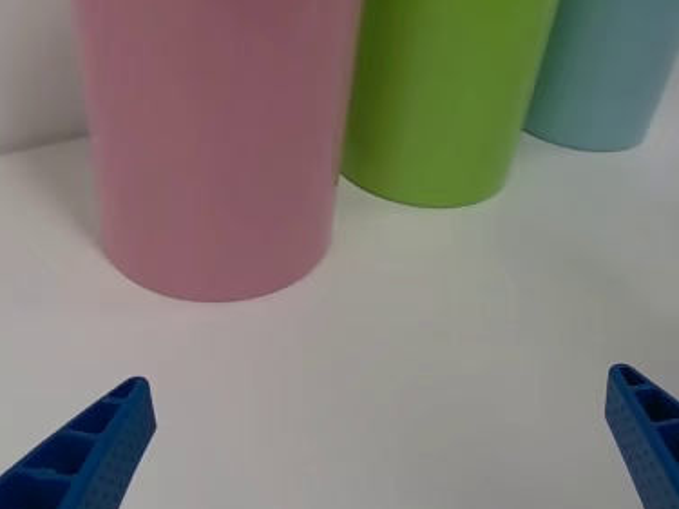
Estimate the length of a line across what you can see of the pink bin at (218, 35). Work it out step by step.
Physical size ≈ 13.4 cm
Edges: (82, 56), (347, 96)
Size in pixels = sqrt((347 - 82)^2 + (96 - 56)^2) = 268 px
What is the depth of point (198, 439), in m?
0.331
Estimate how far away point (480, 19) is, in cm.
44.2
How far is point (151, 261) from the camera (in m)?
0.389
